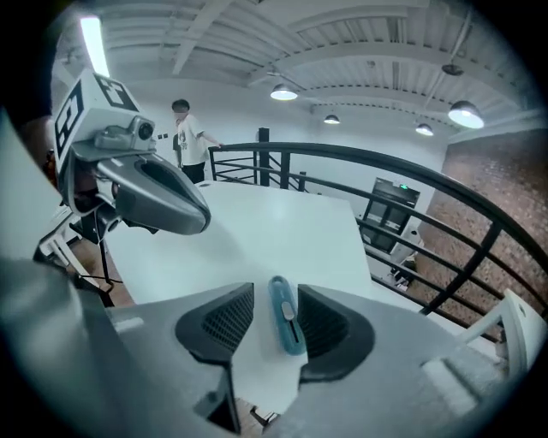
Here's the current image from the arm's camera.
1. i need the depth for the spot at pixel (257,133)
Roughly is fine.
224 centimeters
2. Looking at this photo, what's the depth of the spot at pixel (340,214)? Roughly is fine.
38 centimeters
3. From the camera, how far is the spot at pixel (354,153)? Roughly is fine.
56 centimeters
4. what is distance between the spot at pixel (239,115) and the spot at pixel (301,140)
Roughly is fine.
295 centimeters
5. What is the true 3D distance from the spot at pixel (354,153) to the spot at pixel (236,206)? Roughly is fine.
62 centimeters
